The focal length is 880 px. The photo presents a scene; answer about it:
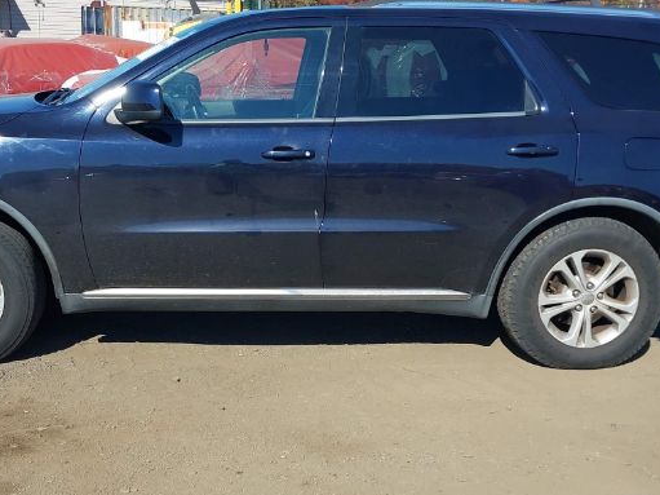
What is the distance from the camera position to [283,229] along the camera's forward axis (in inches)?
174

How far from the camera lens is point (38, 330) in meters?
5.17

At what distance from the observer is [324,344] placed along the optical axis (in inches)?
200

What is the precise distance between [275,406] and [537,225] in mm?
1639

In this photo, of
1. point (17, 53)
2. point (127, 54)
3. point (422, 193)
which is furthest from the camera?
point (127, 54)

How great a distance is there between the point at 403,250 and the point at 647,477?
1569mm

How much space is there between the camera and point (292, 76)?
4.56m

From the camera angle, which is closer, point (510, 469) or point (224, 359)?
point (510, 469)

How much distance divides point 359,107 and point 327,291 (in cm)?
95

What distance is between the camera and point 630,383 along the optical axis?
4.65 m

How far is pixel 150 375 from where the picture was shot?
14.9 feet

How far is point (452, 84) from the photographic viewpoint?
15.1 ft

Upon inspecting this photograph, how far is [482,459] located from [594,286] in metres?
1.38

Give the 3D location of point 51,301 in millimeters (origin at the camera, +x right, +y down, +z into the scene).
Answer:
(-1630, 317, 5069)

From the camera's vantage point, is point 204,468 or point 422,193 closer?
point 204,468

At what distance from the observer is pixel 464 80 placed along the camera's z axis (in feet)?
15.2

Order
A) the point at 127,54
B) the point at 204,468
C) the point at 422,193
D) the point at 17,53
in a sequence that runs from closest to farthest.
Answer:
the point at 204,468
the point at 422,193
the point at 17,53
the point at 127,54

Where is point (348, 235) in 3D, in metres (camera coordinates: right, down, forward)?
(0.09, -0.06, 4.46)

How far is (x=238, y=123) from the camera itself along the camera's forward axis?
4.41 metres

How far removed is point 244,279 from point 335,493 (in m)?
1.40

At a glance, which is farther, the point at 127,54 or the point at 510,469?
the point at 127,54

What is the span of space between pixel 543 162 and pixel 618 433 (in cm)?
138

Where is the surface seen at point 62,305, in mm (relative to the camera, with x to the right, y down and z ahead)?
(-1392, 302, 4517)
